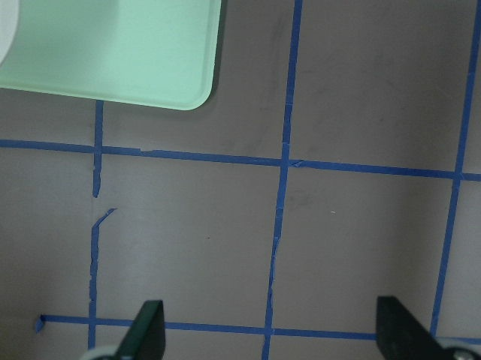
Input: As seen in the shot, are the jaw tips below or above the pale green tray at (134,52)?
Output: below
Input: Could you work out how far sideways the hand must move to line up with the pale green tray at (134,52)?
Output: left by 15.0 centimetres
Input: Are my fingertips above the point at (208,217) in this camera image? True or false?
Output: false
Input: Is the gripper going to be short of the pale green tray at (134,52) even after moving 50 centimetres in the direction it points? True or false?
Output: false
